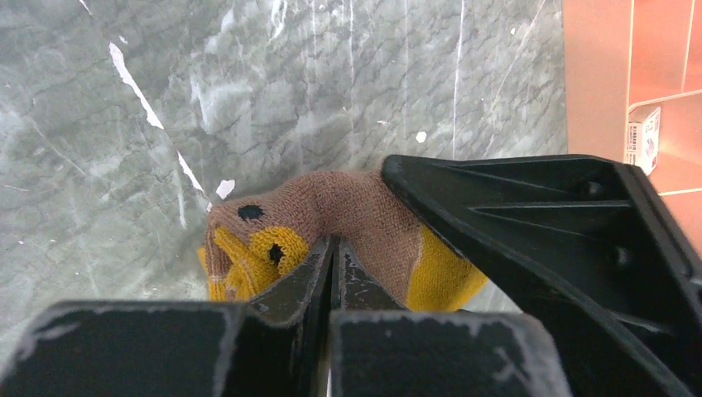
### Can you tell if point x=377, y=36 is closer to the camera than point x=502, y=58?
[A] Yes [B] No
A

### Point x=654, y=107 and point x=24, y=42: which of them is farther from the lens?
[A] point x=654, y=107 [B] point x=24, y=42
A

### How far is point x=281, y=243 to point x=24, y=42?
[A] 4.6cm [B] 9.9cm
B

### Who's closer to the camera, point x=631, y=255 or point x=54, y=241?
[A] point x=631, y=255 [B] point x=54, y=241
A

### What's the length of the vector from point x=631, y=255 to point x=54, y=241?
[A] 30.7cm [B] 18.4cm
B

